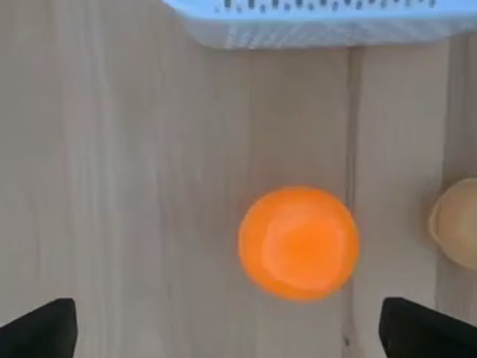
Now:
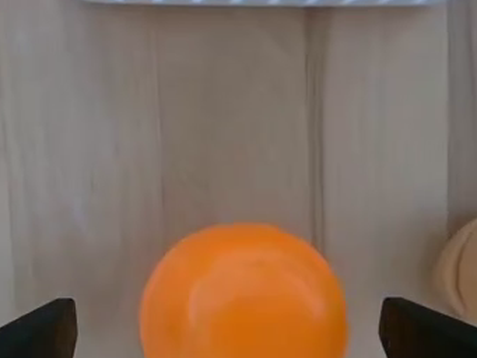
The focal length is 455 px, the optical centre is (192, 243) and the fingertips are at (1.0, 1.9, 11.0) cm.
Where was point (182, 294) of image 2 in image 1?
[264, 226]
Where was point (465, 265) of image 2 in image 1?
[442, 213]
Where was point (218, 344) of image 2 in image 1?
[283, 252]
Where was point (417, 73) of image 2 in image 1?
[424, 86]
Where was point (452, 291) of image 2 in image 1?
[435, 229]
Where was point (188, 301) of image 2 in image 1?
[267, 229]
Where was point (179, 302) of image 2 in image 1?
[262, 230]
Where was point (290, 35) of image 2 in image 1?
[337, 64]
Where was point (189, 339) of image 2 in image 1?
[265, 251]
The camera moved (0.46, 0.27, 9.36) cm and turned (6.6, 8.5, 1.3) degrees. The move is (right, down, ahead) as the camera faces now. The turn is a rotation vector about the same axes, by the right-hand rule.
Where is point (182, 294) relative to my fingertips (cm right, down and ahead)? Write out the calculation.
Same point in image 1: (264, 226)
Lens distortion: small, but there's too little parallax to triangulate reliably
Estimated depth ≈ 10.4 cm
Right of the camera = (x − centre x) × depth ÷ focal length = (182 − 192) × 10.4 ÷ 455 = -0.2 cm
Down from the camera = (y − centre y) × depth ÷ focal length = (294 − 243) × 10.4 ÷ 455 = 1.2 cm
Offset = (right, down, depth) − fingertips = (-0.2, 1.2, 10.4) − (1.0, 1.9, 11.0) = (-1.2, -0.7, -0.6) cm
Between the fingers? yes
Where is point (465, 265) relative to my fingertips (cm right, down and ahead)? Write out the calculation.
Same point in image 1: (442, 213)
Lens distortion: small
Corrected for the turn = (442, 213) rotated by (-6.6, -8.5, -1.3) degrees = (360, 261)
Parallax in x = 360 − 465 = -105 px
Pixels from centre = 360 − 192 = 168 px
Depth = (focal length × move right − pixels from centre × move ahead) ÷ parallax = (455 × 0.46 − 168 × 9.36) ÷ (-105) = (209.3 − 1572.48) ÷ (-105) = -1363.18 ÷ (-105) = 13.0 cm
Right of the camera = (x − centre x) × depth ÷ focal length = (465 − 192) × 13.0 ÷ 455 = 7.8 cm
Down from the camera = (y − centre y) × depth ÷ focal length = (265 − 243) × 13.0 ÷ 455 = 0.6 cm
Offset = (right, down, depth) − fingertips = (7.8, 0.6, 13.0) − (1.0, 1.9, 11.0) = (6.8, -1.3, 2.0) cm
Between the fingers? no
